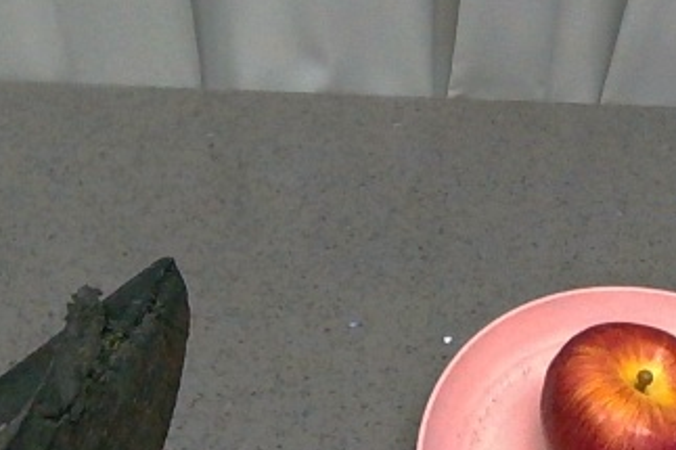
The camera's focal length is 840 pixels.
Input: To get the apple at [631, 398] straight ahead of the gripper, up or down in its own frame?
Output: Down
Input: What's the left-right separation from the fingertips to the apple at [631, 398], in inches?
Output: 2.5 inches right
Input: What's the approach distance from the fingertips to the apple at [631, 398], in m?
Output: Roughly 0.165 metres
